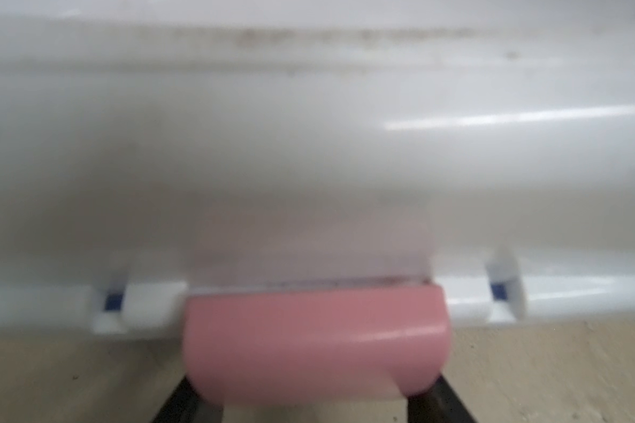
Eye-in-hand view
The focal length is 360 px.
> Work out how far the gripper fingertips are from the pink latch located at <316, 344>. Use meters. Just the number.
0.038
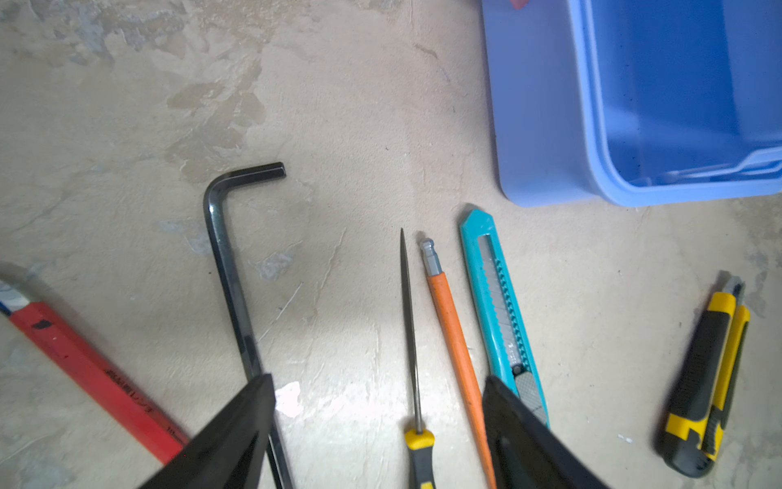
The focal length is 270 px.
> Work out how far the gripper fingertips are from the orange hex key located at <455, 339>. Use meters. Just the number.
0.090
